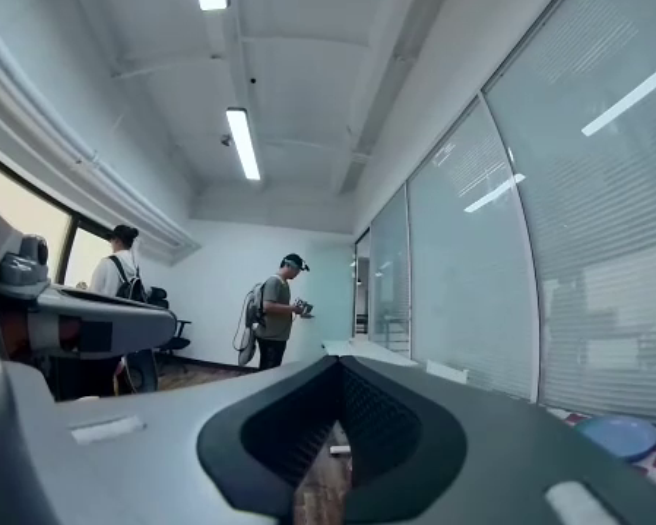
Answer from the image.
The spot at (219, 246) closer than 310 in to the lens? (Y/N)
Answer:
Y
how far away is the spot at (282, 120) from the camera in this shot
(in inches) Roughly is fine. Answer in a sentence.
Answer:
The spot at (282, 120) appears at a camera distance of 100 in.
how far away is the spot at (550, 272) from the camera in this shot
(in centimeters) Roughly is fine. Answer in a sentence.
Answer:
The spot at (550, 272) lies at roughly 62 cm from the camera.
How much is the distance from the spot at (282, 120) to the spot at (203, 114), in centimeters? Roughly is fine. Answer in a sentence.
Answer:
The segment joining the spot at (282, 120) and the spot at (203, 114) has a length of 102 cm.
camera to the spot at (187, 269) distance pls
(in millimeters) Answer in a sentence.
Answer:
The spot at (187, 269) is at a depth of 3310 mm.
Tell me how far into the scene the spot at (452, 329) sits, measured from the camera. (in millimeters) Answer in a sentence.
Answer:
From the lens, the spot at (452, 329) is about 1189 mm away.
